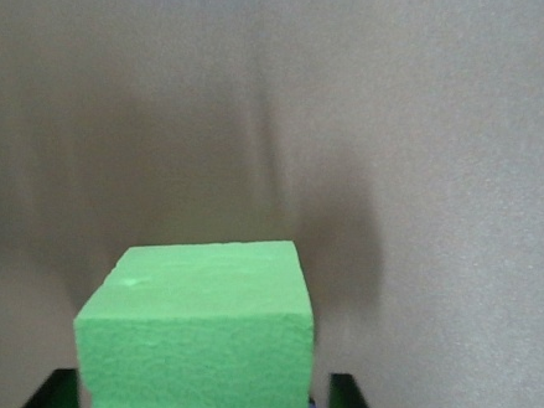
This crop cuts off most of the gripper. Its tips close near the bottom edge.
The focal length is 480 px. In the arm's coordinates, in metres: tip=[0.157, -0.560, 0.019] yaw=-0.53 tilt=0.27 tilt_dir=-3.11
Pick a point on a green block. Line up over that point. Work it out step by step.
Green block: pixel (193, 365)
Spot straight below the gripper: (204, 402)
Offset right in the picture ≈ 0.009 m (as if seen from straight overhead; perspective puts the point's pixel left of the landing spot)
Offset up in the picture ≈ 0.036 m
Picture right, in the arm's axes = (cos(yaw), sin(yaw)) = (cos(-0.53), sin(-0.53)) = (0.863, -0.506)
Picture up, in the arm's axes = (-sin(yaw), cos(yaw)) = (0.506, 0.863)
Move = offset right * picture right + offset up * picture up = 0.009 * (0.863, -0.506) + 0.036 * (0.506, 0.863) = (0.026, 0.027) m
Target = tip + move = (0.157, -0.560) + (0.026, 0.027) = (0.183, -0.533) m
Distance to move = sqrt(0.026^2 + 0.027^2) = 0.037 m
Already lined up (within 0.02 m)? 0.037 >= 0.02, so no
